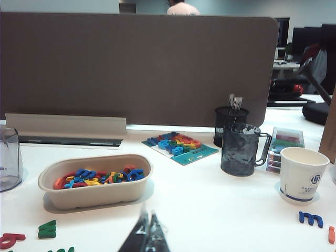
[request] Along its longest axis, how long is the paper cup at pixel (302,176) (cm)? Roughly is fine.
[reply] ~10 cm.
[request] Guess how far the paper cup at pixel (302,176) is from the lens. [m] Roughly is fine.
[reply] ~0.40 m.
